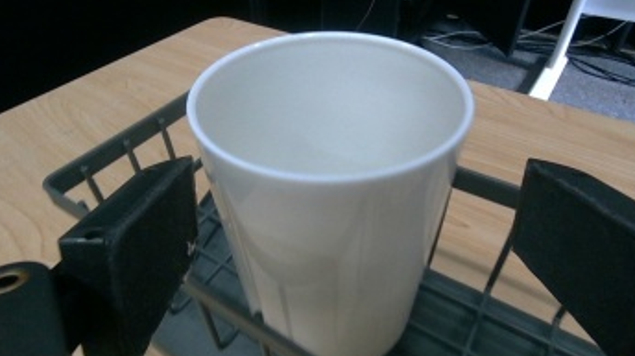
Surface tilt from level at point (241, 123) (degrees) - 84°
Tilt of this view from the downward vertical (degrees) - 47°
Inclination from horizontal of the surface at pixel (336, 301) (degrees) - 89°
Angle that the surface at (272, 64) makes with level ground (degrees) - 76°
